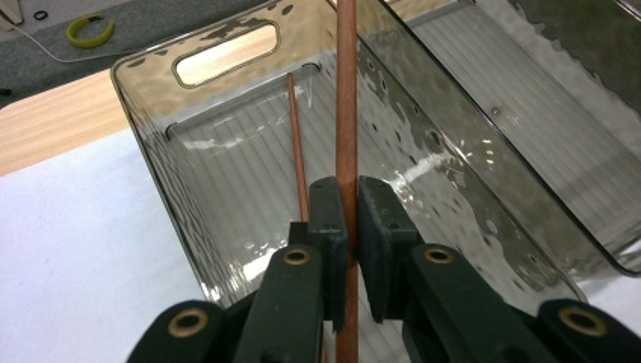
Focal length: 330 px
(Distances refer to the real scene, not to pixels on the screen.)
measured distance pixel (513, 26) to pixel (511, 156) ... 20.6 cm
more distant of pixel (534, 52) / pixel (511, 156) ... Pixel (534, 52)
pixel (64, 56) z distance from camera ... 118.2 cm
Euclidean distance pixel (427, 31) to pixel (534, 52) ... 10.2 cm
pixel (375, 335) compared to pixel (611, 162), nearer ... Pixel (375, 335)
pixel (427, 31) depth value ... 32.4 cm
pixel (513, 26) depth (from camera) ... 31.9 cm
